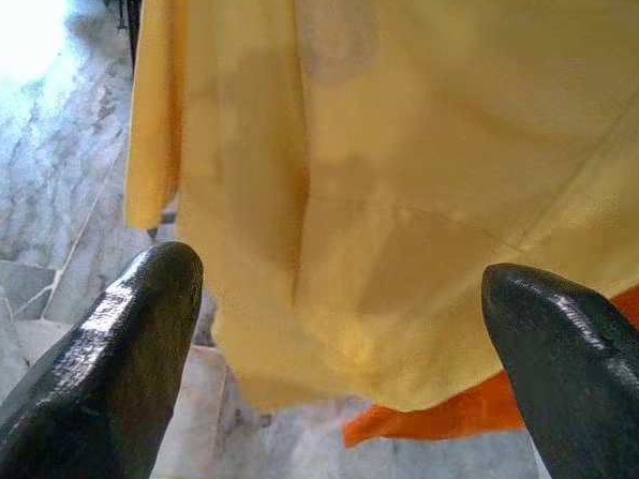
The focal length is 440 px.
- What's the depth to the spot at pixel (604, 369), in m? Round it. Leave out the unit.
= 0.06
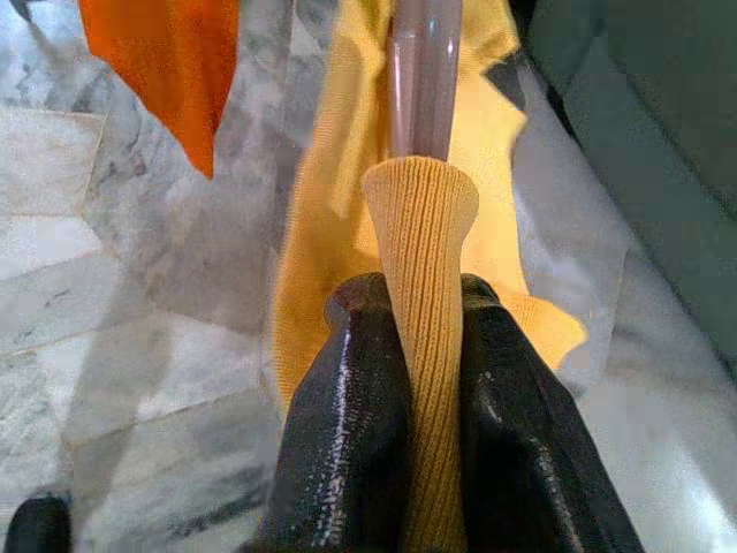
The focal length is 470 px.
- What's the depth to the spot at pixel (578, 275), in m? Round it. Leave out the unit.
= 0.83
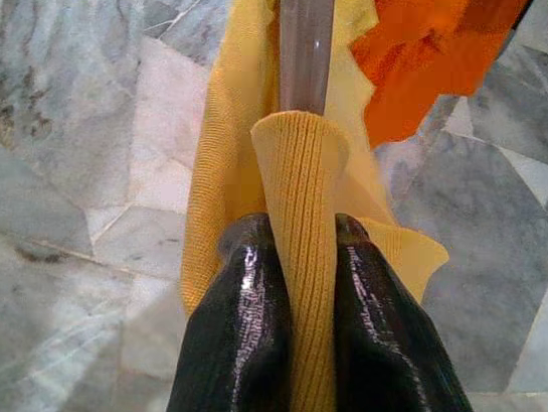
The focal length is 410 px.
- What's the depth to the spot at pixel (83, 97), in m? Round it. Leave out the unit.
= 0.79
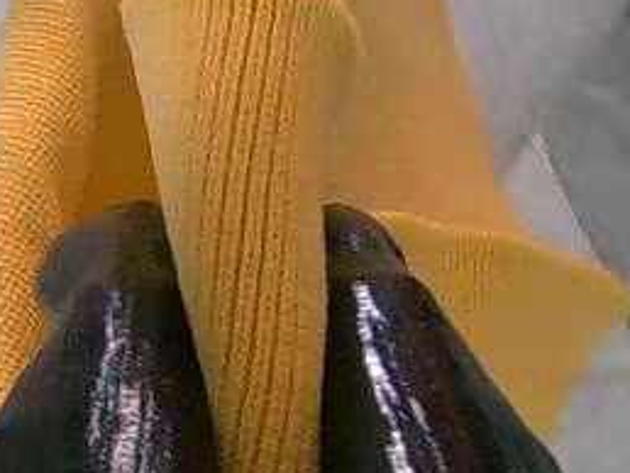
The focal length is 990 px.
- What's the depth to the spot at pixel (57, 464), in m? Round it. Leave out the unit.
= 0.06
